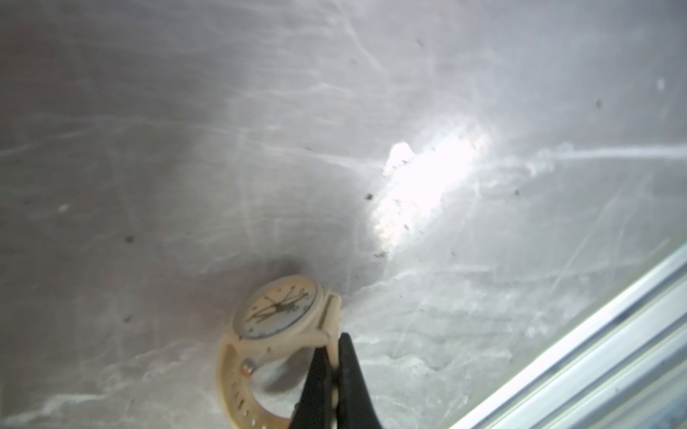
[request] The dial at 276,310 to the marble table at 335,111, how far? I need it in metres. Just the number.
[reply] 0.074
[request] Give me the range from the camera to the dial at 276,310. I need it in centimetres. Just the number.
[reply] 9.3
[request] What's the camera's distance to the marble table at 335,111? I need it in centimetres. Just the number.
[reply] 8.8
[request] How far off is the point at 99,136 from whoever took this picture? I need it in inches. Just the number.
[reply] 3.3
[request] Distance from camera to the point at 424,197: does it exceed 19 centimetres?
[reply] No
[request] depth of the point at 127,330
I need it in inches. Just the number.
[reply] 4.2
